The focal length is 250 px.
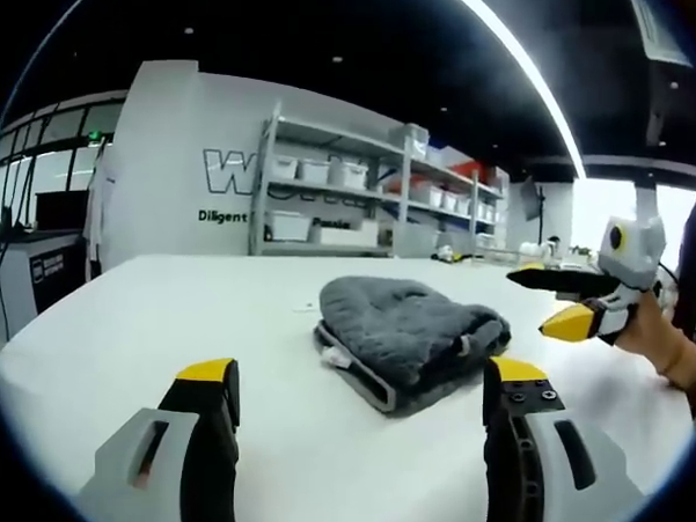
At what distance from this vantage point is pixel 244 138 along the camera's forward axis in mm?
2235

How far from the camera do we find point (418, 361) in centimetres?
16.6

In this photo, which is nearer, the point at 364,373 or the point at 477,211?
the point at 364,373

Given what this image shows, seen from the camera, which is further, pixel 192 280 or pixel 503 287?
pixel 503 287

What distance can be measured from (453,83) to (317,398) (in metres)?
3.20

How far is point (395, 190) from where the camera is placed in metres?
3.27

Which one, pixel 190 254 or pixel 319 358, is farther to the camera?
pixel 190 254

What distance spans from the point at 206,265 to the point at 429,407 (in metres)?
0.69

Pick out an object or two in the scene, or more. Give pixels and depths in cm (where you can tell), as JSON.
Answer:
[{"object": "broad white worktop", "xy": [158, 314], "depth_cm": 27.3}, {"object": "grey metal shelving rack", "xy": [366, 204]}, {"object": "long bright light strip", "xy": [520, 57]}, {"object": "pale grey wall block", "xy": [181, 163], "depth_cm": 190.2}, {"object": "folded dark grey plush towel", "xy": [407, 336], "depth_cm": 20.4}]

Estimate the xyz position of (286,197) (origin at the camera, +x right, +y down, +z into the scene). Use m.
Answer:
(-0.677, -0.694, 2.581)

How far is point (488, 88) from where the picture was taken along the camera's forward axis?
205.3cm

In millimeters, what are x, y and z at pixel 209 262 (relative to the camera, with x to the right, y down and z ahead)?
(-451, 6, 707)

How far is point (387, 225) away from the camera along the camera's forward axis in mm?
3040

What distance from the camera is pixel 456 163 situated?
405.4 centimetres

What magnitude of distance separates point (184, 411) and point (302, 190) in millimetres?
2713

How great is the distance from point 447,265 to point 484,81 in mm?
2493

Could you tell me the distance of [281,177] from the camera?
209.4 centimetres

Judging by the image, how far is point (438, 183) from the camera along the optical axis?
12.579 feet
